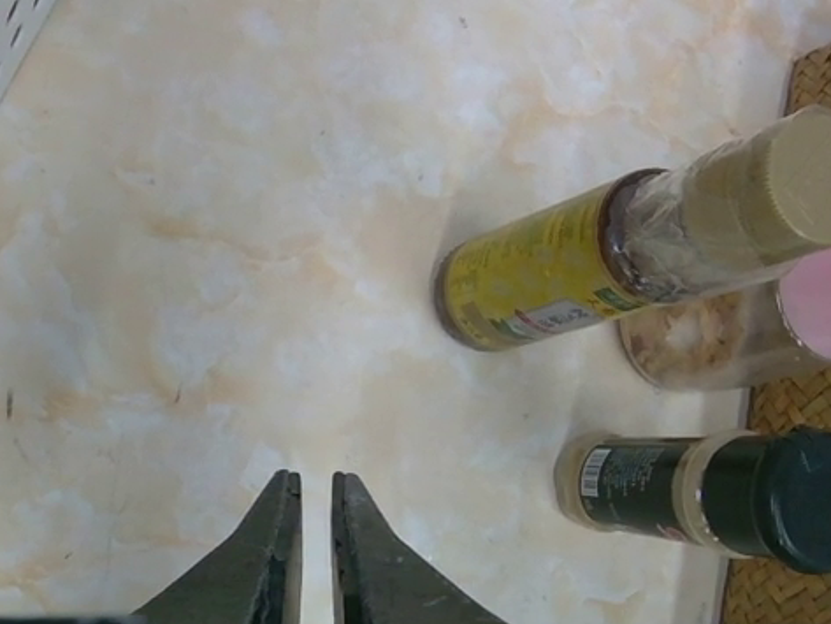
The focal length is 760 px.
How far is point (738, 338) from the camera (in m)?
0.270
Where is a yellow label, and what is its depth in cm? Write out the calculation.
Position in the image: (527, 285)
Edge pixels: (521, 220), (560, 331)
Span in pixels = √((560 - 521)² + (331 - 220)²) = 118 px
Real span ≈ 3.7 cm
Distance from the camera = focal length × real span / span in pixels = 760 × 3.7 / 118 = 23.8 cm
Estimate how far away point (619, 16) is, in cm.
32.5
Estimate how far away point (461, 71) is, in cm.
30.4
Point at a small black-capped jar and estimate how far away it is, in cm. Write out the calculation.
Position in the image: (744, 494)
Edge pixels: (704, 546), (728, 432)
Span in pixels = √((728 - 704)² + (546 - 432)²) = 116 px
Real span ≈ 3.6 cm
Distance from the camera = focal length × real span / span in pixels = 760 × 3.6 / 116 = 23.6 cm
